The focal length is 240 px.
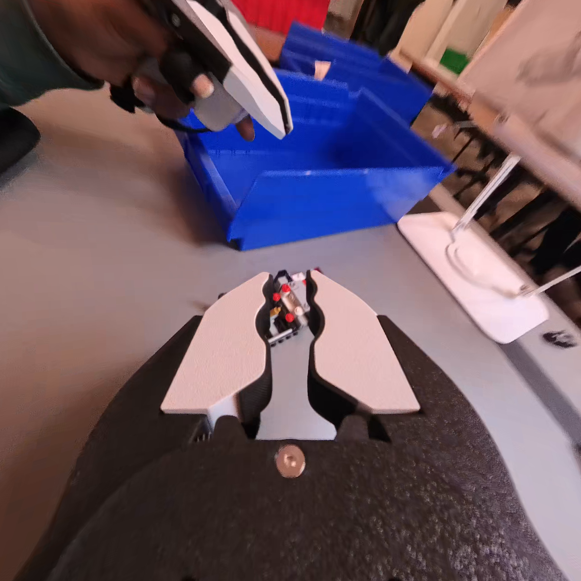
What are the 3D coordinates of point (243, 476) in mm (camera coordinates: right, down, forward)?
(-9, 36, 47)

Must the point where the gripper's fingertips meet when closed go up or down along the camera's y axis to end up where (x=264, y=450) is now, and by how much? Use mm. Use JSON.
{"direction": "down", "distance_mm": 42}

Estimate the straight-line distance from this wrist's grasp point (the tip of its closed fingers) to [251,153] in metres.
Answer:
0.311

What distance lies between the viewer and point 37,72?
191mm

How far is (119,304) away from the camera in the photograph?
0.649ft

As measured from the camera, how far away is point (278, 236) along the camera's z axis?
264mm

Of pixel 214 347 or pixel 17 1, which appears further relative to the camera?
pixel 17 1

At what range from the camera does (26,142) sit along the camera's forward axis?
23.9 centimetres

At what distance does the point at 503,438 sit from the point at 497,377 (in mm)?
67

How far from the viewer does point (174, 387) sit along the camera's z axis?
68mm

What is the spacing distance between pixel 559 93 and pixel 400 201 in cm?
16.1

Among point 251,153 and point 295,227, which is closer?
point 295,227

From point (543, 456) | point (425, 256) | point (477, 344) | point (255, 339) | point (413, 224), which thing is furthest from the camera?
point (413, 224)

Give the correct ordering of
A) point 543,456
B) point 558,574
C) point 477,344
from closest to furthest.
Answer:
point 558,574 < point 543,456 < point 477,344

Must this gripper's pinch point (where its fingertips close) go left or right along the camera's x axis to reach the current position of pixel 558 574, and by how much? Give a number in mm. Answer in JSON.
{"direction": "right", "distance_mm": 44}

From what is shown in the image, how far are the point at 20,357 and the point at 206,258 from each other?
0.148 metres

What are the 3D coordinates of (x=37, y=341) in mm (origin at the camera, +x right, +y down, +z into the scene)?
(-175, 35, 169)

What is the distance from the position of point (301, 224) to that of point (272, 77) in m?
0.124

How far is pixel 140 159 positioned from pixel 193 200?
0.294ft

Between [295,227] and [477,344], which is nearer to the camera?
[295,227]

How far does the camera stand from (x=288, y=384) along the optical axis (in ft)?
0.661

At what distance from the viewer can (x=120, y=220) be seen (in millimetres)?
242

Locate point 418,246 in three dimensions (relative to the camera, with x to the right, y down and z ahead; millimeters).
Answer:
(189, -66, 362)

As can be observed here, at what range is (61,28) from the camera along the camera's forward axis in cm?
17.2

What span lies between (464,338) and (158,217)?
37.3cm

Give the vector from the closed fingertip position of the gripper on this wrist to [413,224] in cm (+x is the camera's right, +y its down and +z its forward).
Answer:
(20.0, -10.0, 25.1)

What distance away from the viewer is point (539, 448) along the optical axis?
23.5 cm
